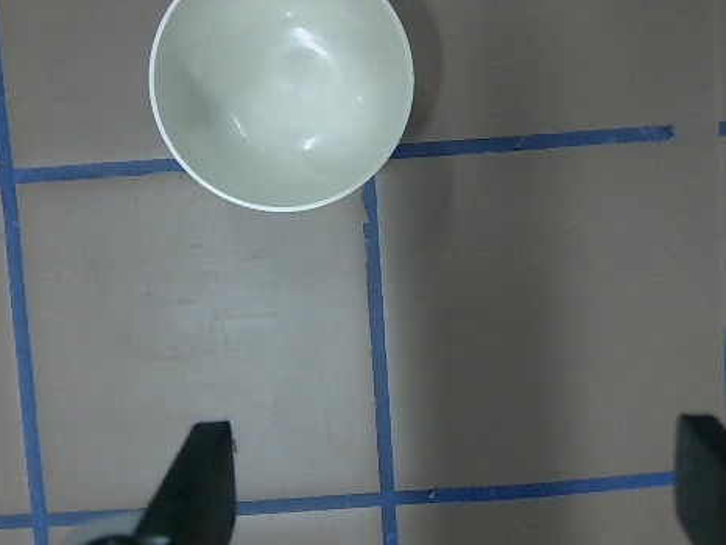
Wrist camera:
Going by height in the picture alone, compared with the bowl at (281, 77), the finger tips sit lower.
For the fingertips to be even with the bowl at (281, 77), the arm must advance 325 millimetres.
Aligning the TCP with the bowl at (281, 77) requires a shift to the left.
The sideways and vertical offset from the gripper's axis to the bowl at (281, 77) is 89 millimetres left and 85 millimetres up.
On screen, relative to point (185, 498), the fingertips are higher.
